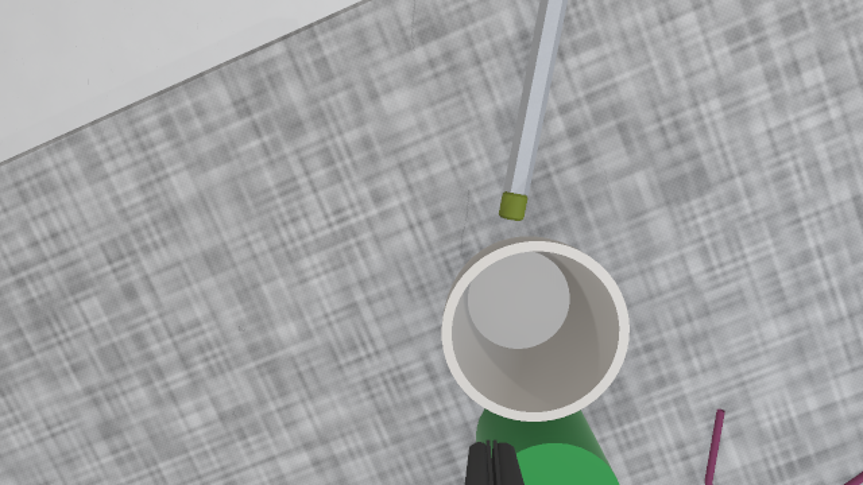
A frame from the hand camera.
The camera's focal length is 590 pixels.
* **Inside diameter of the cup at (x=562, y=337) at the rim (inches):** 2.1
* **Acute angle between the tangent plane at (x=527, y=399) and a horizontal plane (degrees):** 87
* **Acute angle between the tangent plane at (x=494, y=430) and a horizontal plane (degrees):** 90
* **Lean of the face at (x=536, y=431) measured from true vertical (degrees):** 0
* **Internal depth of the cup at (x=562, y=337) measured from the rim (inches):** 1.7
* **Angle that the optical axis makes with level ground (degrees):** 81
